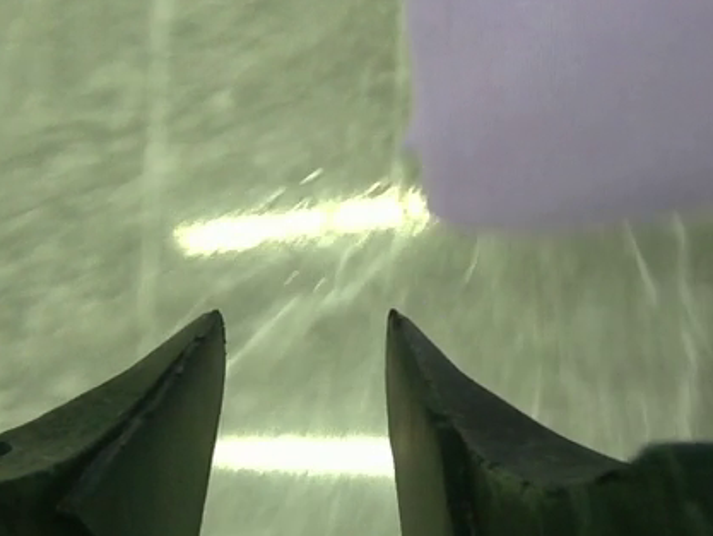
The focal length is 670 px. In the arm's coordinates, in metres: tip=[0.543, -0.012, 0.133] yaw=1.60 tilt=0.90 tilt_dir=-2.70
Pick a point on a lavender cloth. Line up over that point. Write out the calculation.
Lavender cloth: pixel (633, 9)
Going straight down, the gripper lands at: (449, 276)
Error right in the picture ≈ 0.063 m
Error up in the picture ≈ 0.071 m
Picture right, in the arm's axes = (cos(yaw), sin(yaw)) = (cos(1.60), sin(1.60)) = (-0.029, 1.000)
Picture up, in the arm's axes = (-sin(yaw), cos(yaw)) = (-1.000, -0.029)
Move = error right * picture right + error up * picture up = 0.063 * (-0.029, 1.000) + 0.071 * (-1.000, -0.029) = (-0.073, 0.061) m
Target = tip + move = (0.543, -0.012) + (-0.073, 0.061) = (0.470, 0.049) m
Length of the move = sqrt((-0.073)^2 + 0.061^2) = 0.095 m
Lined up before the move (within 0.02 m)? 0.095 >= 0.02, so no
